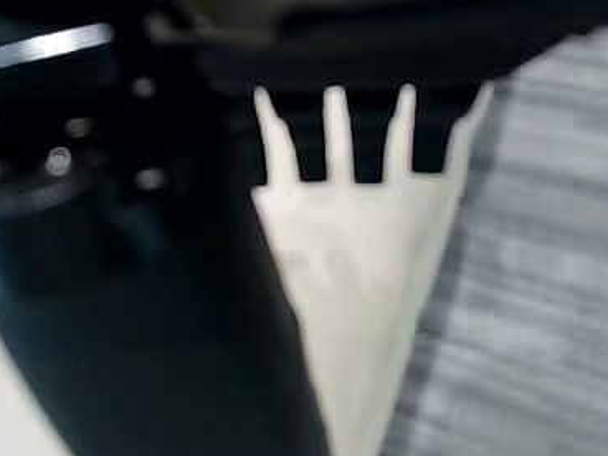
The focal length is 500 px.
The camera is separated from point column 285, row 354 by 81 millimeters.
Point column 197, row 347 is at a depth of 69 millimeters.
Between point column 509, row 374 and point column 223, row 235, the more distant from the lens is point column 509, row 374.
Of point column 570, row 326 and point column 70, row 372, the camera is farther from point column 570, row 326.
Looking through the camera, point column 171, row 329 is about 67 millimeters away.
